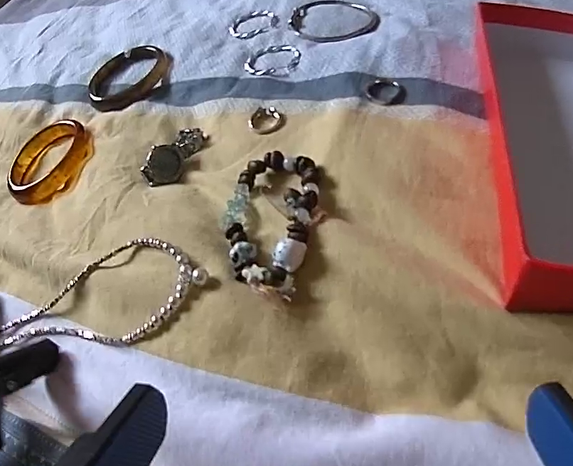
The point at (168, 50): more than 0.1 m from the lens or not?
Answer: yes
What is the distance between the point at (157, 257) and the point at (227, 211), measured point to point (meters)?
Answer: My estimate is 0.042 m.
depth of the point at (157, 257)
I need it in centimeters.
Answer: 21.1 cm or so.
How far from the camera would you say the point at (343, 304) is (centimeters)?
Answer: Somewhere near 17.9 cm.
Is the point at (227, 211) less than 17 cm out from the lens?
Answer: no
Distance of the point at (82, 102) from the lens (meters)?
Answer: I'd estimate 0.335 m.
